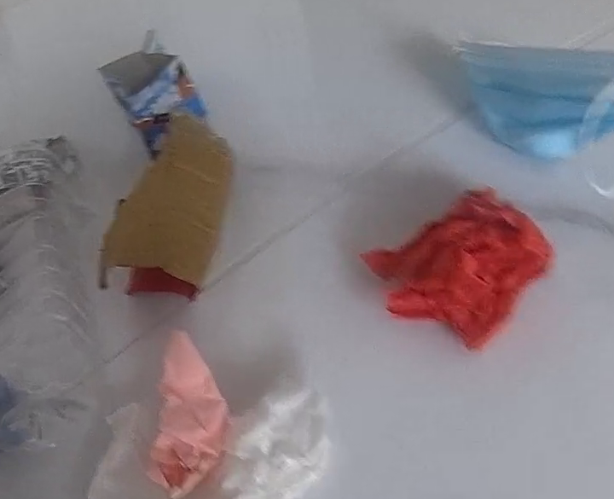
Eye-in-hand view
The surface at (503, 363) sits 0.21m from the camera.
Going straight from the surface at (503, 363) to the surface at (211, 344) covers 0.13m.
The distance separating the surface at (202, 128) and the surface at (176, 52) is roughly 0.16m.
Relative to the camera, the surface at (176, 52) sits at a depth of 0.38m.
